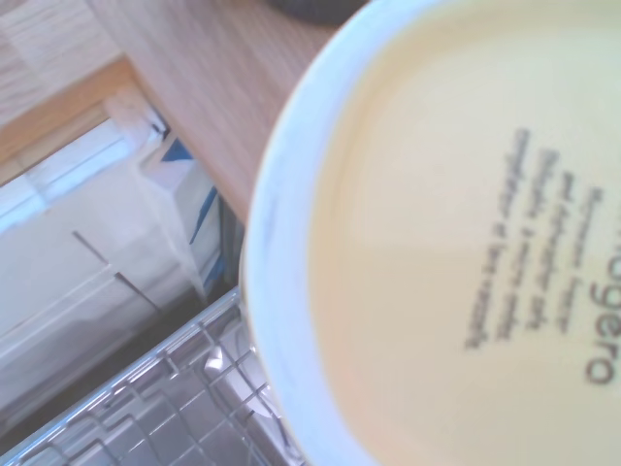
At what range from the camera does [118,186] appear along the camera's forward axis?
1.085ft

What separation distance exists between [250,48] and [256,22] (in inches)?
0.55

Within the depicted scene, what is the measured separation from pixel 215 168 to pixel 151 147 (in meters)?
0.05

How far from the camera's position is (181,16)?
28.6 cm

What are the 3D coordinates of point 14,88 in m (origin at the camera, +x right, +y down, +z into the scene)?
(-0.136, -0.066, 0.261)

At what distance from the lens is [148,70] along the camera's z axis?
0.28 m

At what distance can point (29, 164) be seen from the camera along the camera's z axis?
0.919 feet

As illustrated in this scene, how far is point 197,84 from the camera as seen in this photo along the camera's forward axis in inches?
11.06

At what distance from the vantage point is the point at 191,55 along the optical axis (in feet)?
0.93

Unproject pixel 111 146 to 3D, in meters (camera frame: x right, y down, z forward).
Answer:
(-0.106, -0.046, 0.297)

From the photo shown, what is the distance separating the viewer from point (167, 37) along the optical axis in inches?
11.12

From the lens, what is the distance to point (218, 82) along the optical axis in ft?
0.93

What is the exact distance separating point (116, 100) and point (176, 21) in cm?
4.8

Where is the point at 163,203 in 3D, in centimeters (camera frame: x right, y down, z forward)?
(-9.4, -2.0, 35.1)

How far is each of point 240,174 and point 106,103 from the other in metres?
0.08

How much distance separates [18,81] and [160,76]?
0.06m

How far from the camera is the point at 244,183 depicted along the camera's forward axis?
276mm
